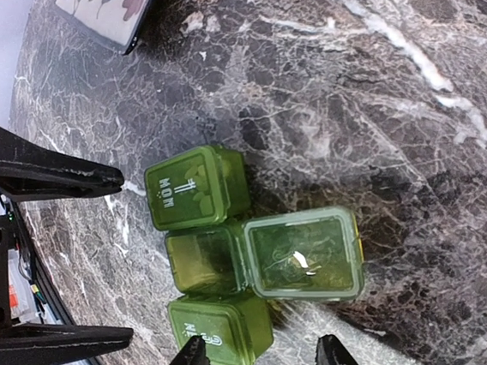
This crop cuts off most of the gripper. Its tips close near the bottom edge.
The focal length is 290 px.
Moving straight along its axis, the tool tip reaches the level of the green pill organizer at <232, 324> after 7 mm.
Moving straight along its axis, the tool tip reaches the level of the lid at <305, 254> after 11 mm.
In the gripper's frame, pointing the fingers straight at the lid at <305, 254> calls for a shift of 13 mm right and 33 mm up.
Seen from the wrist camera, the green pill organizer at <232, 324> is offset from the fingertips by 11 mm left.
